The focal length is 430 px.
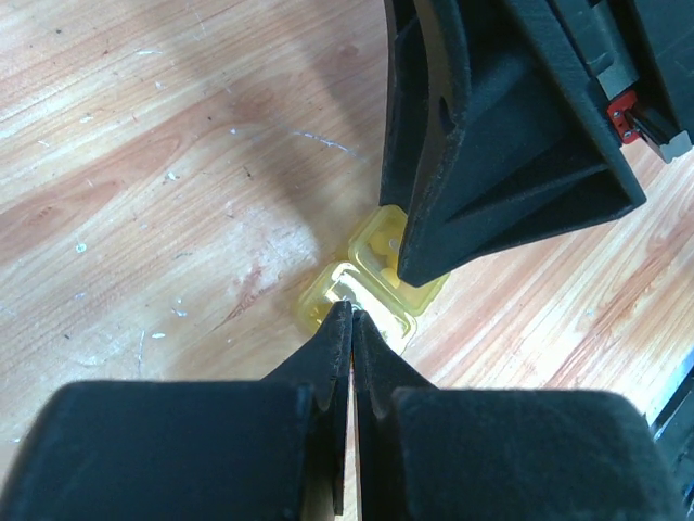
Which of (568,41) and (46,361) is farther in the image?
(46,361)

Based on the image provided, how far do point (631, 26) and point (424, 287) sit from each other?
0.103 metres

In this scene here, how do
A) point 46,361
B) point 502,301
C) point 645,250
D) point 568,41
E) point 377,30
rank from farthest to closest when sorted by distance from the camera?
point 645,250 → point 502,301 → point 377,30 → point 46,361 → point 568,41

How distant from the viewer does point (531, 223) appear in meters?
0.136

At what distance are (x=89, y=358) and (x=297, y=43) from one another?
0.477 ft

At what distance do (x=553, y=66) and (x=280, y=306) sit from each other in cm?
12.6

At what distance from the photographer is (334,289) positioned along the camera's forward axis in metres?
0.156

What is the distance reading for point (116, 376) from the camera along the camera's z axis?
5.84 inches

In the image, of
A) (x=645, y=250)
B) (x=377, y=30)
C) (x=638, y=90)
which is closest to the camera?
(x=638, y=90)

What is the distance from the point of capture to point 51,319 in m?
0.141

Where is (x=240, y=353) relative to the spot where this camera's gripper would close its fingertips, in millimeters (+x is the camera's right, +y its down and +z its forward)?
(-43, 16, 15)

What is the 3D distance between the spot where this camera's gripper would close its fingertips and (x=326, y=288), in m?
0.015

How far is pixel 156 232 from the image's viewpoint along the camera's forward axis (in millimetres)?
154

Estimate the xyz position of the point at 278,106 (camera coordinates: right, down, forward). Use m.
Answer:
(-0.031, -0.064, 0.172)

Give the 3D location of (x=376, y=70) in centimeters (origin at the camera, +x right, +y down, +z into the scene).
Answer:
(1.0, -8.7, 18.9)

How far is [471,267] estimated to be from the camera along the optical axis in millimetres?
207

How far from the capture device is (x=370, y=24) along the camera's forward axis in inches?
7.43

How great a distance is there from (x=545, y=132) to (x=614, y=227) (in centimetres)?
17.0

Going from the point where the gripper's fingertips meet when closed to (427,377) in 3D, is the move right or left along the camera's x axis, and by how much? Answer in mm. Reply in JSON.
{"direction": "right", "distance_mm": 35}

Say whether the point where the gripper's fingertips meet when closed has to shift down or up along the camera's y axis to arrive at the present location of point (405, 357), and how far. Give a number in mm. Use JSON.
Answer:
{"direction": "down", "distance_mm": 24}

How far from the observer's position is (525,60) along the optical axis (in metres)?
0.083

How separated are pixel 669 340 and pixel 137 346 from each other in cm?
29.9

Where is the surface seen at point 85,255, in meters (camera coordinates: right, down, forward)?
(-0.093, -0.003, 0.145)

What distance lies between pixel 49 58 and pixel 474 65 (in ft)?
0.470

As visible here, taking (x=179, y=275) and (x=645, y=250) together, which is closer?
(x=179, y=275)

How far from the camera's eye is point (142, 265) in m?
0.152

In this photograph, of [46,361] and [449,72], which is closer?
[449,72]
